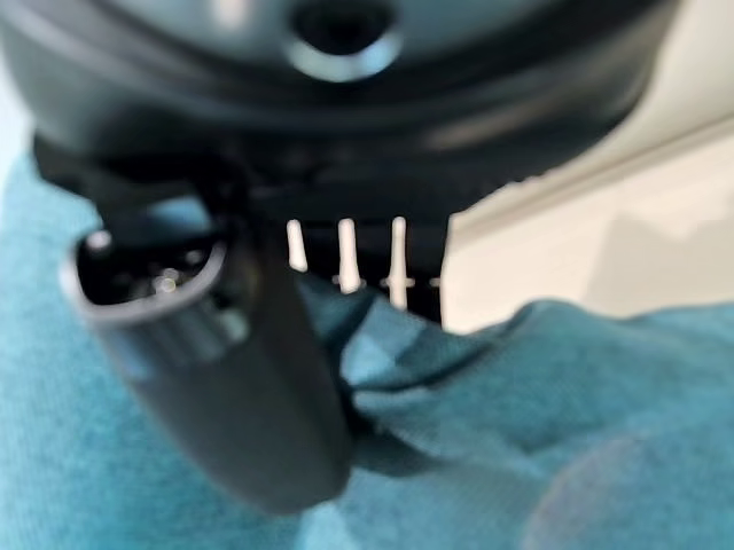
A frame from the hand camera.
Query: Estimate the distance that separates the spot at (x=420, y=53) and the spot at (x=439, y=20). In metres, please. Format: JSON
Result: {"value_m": 0.004}
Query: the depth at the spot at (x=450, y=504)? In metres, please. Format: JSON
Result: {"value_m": 0.105}
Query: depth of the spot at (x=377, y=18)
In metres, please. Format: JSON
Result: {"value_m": 0.044}
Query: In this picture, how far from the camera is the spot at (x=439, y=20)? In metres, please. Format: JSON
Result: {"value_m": 0.045}
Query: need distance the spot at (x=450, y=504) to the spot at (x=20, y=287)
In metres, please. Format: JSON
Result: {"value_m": 0.140}
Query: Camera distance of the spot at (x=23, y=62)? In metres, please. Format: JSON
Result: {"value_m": 0.051}
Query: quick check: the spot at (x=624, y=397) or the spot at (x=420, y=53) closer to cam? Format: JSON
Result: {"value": "spot at (x=420, y=53)"}
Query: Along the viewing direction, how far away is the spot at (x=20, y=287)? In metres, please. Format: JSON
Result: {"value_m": 0.097}
